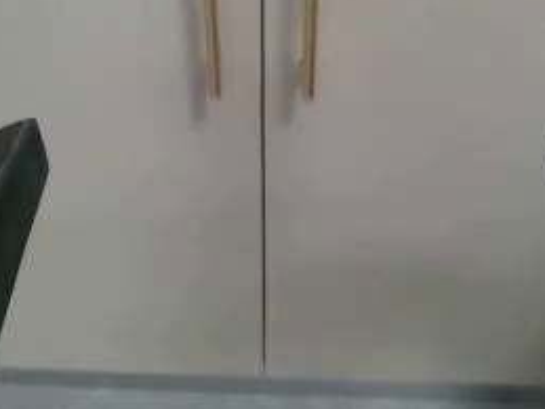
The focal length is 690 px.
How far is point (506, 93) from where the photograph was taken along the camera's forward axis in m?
0.61

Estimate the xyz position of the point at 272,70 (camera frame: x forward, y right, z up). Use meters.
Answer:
(0.600, -0.001, 0.117)

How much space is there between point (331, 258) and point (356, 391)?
0.31 meters

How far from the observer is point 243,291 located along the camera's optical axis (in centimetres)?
79.3

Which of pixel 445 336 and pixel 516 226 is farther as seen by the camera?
pixel 445 336

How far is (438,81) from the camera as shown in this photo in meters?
0.60

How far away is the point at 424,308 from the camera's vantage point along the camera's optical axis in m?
0.81

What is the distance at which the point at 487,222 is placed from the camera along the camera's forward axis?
2.352 ft

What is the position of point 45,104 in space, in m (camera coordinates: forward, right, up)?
(0.626, -0.211, 0.092)

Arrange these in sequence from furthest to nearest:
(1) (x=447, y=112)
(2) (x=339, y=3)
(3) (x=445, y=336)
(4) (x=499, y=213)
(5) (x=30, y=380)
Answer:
(5) (x=30, y=380) → (3) (x=445, y=336) → (4) (x=499, y=213) → (1) (x=447, y=112) → (2) (x=339, y=3)

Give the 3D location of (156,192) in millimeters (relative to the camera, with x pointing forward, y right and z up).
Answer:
(697, -118, 12)

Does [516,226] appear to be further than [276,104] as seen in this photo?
Yes

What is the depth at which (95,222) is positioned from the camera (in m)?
0.72

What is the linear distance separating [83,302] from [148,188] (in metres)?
0.20

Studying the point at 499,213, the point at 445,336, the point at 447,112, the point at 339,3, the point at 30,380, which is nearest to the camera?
the point at 339,3

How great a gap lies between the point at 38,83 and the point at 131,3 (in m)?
0.12

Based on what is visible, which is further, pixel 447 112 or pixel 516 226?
pixel 516 226

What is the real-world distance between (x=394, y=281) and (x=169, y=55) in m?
0.36

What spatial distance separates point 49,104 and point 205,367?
0.42 metres

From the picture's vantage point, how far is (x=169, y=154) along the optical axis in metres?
0.66

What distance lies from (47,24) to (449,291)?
51.2 cm

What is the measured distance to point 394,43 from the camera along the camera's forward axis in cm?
57.9

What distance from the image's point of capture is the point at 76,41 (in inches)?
22.91
